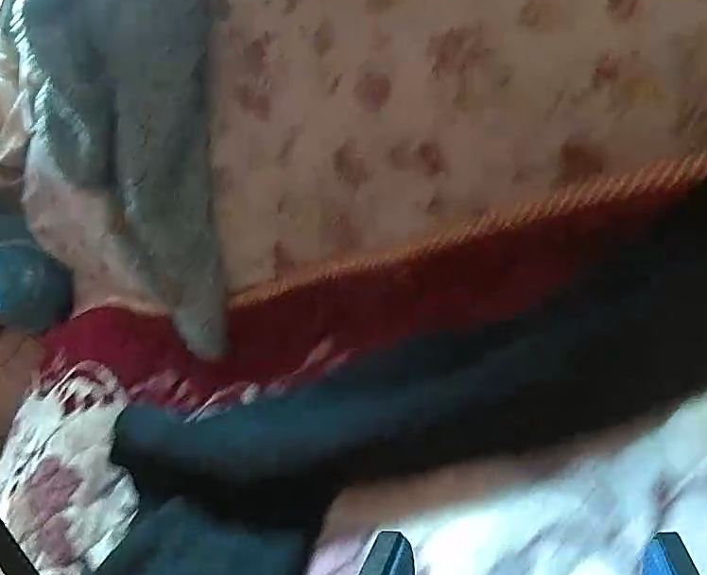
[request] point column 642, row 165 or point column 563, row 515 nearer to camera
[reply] point column 563, row 515
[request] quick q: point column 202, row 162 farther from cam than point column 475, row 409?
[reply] yes
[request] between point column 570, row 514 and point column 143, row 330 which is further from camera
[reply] point column 143, row 330
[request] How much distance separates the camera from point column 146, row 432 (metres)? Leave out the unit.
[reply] 0.389
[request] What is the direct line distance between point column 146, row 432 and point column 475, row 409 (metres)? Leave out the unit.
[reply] 0.261
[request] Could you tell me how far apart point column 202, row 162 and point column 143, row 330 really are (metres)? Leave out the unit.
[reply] 0.257
